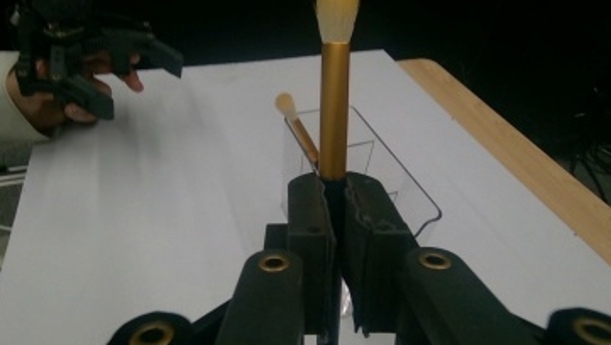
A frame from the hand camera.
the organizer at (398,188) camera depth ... 26.2 centimeters
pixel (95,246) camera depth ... 30.8 centimeters
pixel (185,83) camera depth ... 49.9 centimeters
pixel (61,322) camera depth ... 25.9 centimeters
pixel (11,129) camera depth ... 35.6 centimeters
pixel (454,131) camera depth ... 47.1 centimeters
